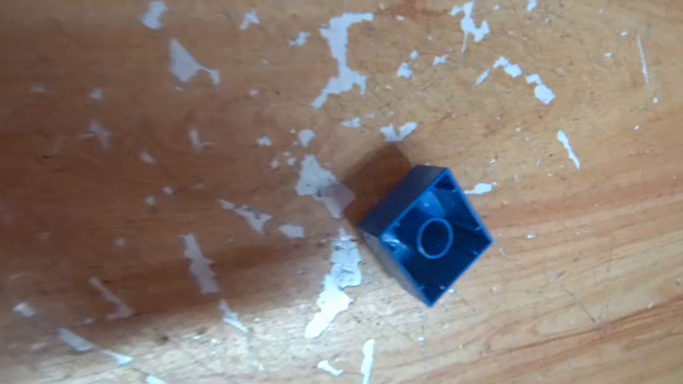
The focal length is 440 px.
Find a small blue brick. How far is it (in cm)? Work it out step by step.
Location: (427, 237)
Edges: (389, 192), (467, 269)
Size in the image = √((467 − 389)² + (269 − 192)²) = 110 px
Physical size ≈ 3.6 cm
Depth = focal length × physical size / size in the image = 440 × 3.6 / 110 = 14.4 cm
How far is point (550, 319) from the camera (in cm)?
19.8
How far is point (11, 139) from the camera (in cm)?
12.3
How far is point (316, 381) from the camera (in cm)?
16.5
